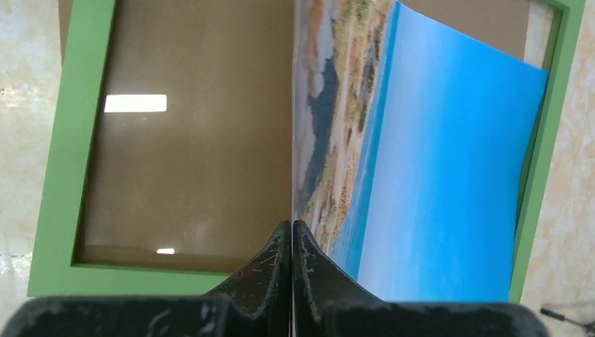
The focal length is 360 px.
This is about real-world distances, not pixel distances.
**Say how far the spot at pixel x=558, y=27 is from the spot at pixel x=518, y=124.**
around 0.111 m

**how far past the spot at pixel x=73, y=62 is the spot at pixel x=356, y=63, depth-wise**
around 0.060 m

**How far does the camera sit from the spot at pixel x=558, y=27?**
around 0.370 m

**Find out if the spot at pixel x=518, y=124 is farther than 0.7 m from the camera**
no

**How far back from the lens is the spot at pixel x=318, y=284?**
around 0.083 m

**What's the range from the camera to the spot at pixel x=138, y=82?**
around 0.246 m

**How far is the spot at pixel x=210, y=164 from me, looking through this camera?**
around 0.267 m

